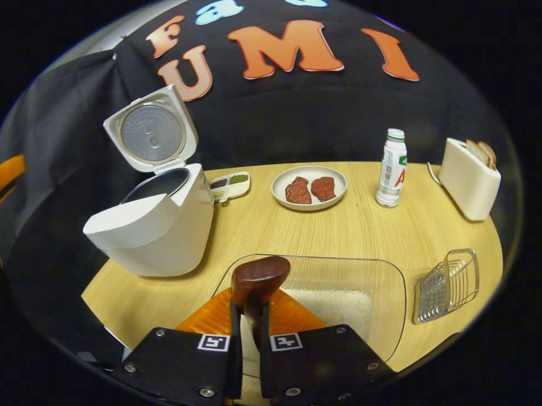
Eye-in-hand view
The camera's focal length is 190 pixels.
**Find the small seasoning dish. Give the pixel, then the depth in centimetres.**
(230, 184), 58.6 cm

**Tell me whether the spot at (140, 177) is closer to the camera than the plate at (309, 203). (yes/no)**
no

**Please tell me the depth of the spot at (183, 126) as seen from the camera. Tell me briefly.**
Close to 33.9 cm.

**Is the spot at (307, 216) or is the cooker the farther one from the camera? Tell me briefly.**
The spot at (307, 216) is further.

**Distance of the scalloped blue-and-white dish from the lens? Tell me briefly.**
I can't see the scalloped blue-and-white dish here.

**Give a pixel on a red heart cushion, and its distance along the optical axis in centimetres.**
No red heart cushion in view, so I can't say.

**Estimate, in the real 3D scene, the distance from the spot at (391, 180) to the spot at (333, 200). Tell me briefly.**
Straight line: 14.5 cm.

